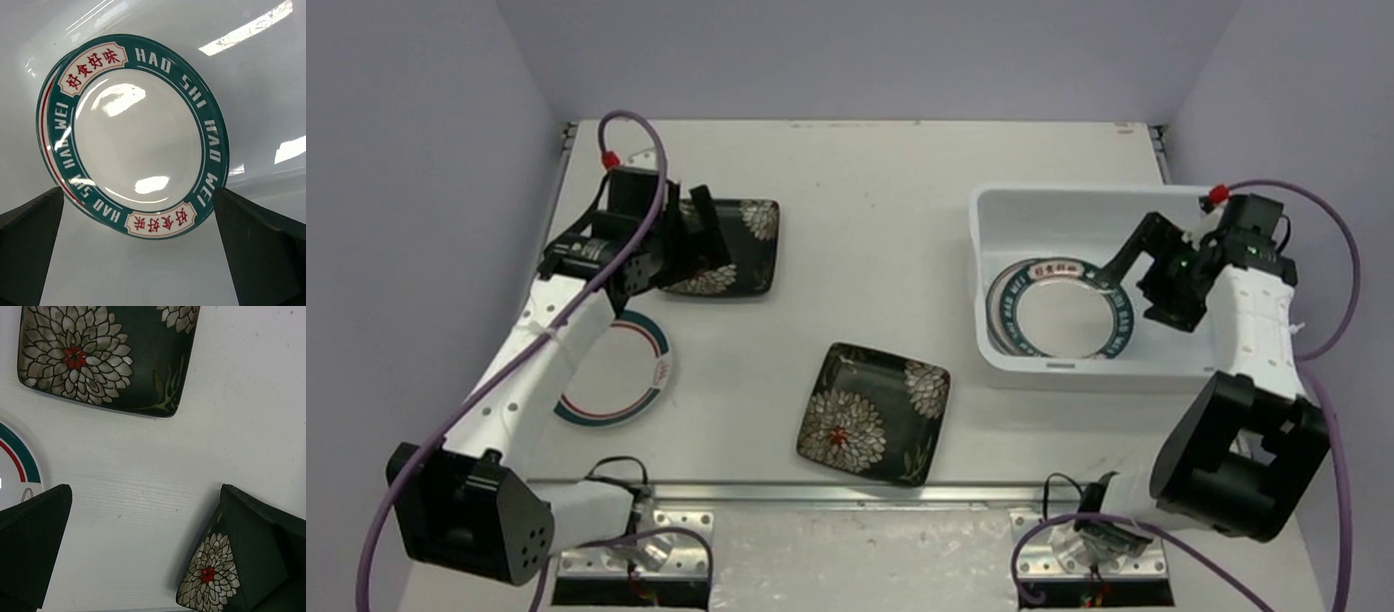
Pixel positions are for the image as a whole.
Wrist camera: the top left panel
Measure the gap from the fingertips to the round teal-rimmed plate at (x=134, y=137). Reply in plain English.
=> Distance from the fingertips to the round teal-rimmed plate at (x=134, y=137): 11.4 cm.
